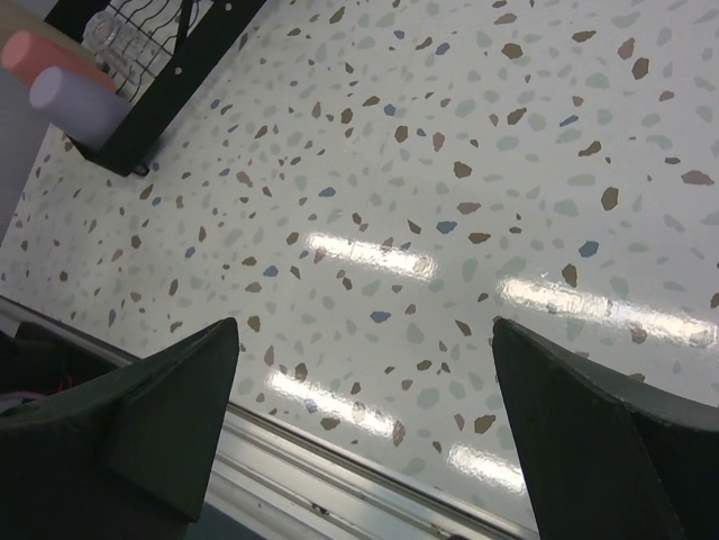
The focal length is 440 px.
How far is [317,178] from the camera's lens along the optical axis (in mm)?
476

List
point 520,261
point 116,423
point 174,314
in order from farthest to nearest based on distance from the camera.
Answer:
point 174,314 → point 520,261 → point 116,423

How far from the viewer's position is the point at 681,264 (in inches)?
13.01

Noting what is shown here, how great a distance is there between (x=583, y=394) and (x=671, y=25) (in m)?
0.427

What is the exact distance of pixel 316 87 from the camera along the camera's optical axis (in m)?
0.505

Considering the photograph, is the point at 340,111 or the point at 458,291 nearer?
the point at 458,291

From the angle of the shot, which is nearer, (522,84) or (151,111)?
(522,84)

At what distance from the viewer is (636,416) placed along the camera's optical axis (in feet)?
0.233

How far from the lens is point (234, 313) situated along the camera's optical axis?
47.8 centimetres

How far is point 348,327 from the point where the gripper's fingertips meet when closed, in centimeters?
27.6

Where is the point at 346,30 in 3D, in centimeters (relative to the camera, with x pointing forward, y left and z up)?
(50.6, 2.5, 28.3)

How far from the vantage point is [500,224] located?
39.0 centimetres

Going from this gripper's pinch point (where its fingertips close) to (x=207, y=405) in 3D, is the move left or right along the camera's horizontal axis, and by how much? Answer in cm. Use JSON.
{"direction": "left", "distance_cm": 4.3}

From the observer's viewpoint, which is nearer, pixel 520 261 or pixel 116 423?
pixel 116 423

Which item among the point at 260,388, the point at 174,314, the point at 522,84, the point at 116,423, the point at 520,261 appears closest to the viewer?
the point at 116,423

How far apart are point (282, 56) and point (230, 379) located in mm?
499

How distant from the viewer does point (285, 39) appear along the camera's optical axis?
0.540m

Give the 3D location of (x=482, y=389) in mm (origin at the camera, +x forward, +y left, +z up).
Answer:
(365, -94, -93)

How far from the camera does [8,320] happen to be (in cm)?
62.5

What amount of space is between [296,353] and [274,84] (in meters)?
0.323

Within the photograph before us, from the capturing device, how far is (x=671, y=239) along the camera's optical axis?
0.336 metres

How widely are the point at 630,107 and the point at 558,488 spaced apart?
1.233 ft

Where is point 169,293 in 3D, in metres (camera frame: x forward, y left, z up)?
(0.521, 0.236, -0.019)

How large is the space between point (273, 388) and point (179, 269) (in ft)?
0.642

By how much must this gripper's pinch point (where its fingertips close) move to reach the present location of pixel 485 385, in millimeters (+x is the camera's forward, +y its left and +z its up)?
(215, -99, -72)

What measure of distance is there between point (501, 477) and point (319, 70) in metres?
0.458

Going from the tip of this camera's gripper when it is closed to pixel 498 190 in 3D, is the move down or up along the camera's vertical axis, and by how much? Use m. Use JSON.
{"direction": "up", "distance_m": 0.095}
